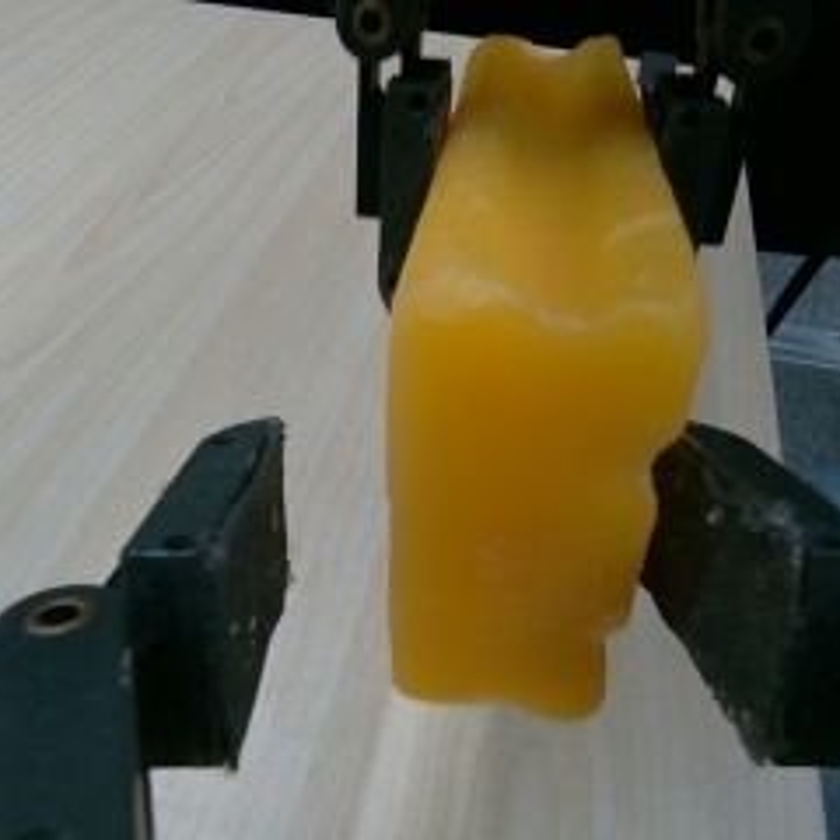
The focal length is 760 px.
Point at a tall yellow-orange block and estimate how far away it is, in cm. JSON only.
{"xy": [547, 309], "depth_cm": 7.2}
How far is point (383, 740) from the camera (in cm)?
17.1
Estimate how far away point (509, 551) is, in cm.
8.5
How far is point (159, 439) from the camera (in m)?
0.228
